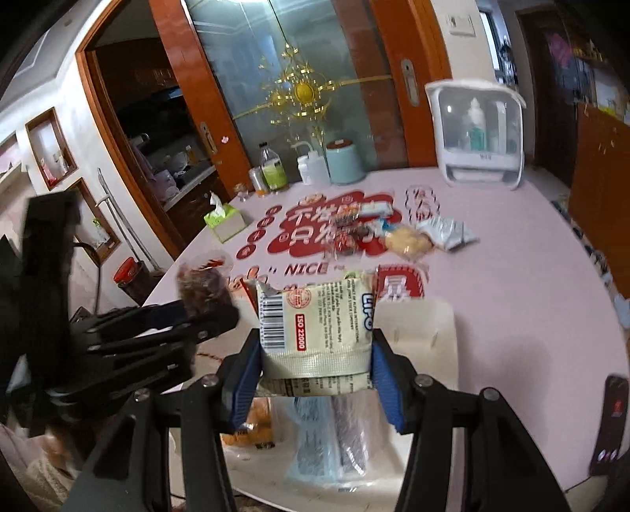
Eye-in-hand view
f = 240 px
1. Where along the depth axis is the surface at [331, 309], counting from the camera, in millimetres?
105mm
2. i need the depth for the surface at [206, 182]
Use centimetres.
168.2cm
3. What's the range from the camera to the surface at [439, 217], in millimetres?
415mm
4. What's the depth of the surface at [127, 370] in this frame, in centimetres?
7.3cm
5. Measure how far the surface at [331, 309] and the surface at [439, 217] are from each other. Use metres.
0.406m
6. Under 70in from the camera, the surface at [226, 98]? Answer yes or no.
yes
